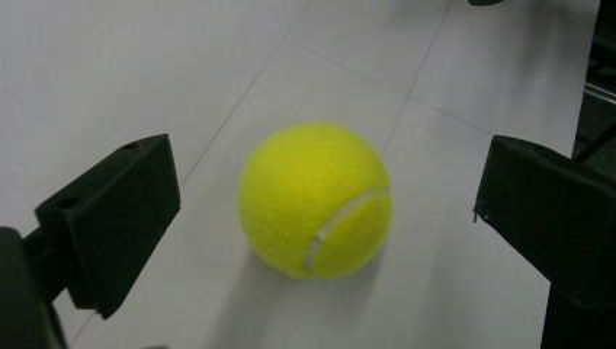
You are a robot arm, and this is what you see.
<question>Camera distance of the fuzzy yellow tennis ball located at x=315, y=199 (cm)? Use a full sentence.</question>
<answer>Along the camera's viewing axis, the fuzzy yellow tennis ball located at x=315, y=199 is 10.9 cm out.</answer>
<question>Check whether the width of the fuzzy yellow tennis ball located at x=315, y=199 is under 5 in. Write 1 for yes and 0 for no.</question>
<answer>1</answer>
